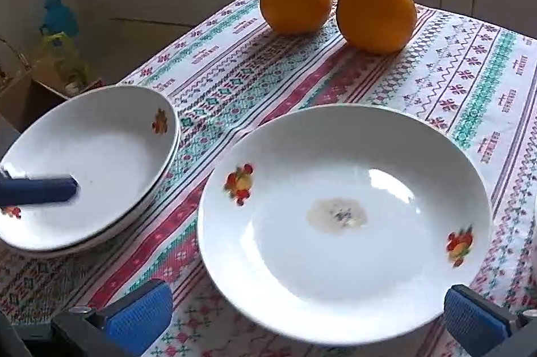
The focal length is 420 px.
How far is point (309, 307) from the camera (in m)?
0.241
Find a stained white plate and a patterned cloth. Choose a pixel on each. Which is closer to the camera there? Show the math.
Stained white plate: at (341, 220), depth: about 28.6 cm
Patterned cloth: at (524, 105), depth: about 35.2 cm
Depths: 28.6 < 35.2
Closer: stained white plate
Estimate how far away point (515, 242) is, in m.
0.261
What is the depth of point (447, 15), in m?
0.464
